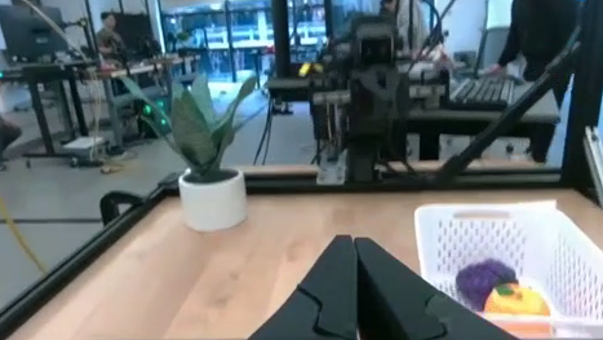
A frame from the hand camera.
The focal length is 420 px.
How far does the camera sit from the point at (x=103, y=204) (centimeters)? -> Roughly 71.3 centimeters from the viewpoint.
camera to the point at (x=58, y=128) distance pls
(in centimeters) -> It's about 412.1 centimeters away.
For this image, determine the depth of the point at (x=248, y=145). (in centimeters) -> Around 344.6 centimeters.
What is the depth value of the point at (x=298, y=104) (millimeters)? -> Roughly 1246 millimeters from the viewpoint.
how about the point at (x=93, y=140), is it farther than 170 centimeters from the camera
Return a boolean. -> true
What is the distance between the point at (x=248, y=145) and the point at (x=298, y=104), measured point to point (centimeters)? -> Looks like 224.0 centimeters.
